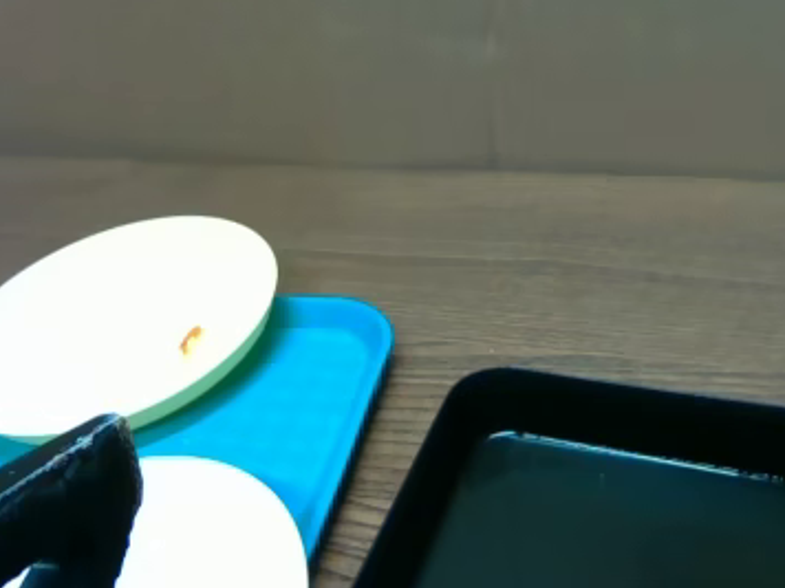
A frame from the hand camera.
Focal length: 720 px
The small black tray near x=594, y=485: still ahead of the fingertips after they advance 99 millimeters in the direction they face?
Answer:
Yes.
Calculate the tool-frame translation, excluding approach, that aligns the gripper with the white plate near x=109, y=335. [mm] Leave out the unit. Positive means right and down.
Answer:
(-226, +188)
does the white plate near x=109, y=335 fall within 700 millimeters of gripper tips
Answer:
Yes.
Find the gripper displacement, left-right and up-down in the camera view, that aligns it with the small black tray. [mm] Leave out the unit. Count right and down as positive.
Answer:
(+51, +178)
